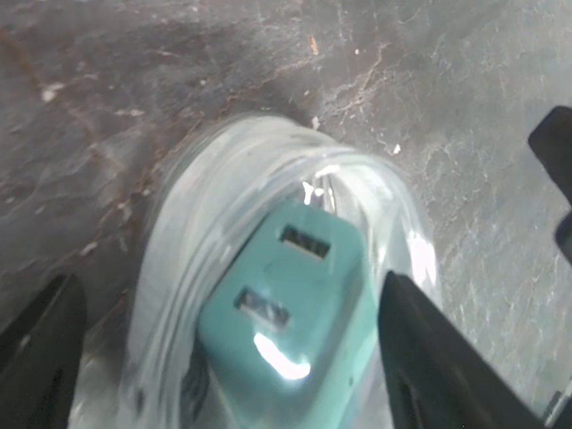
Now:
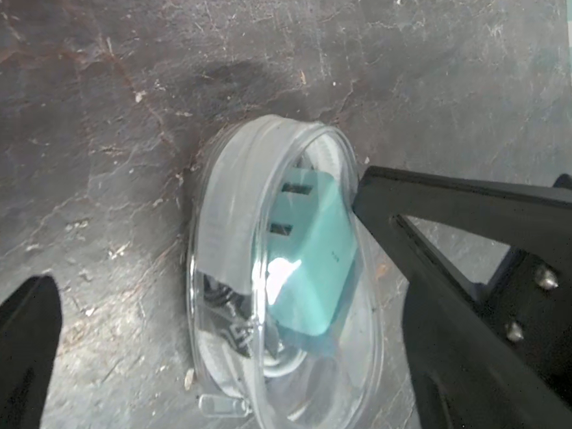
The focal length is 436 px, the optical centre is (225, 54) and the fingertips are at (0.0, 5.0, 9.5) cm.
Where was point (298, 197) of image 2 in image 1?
[307, 258]
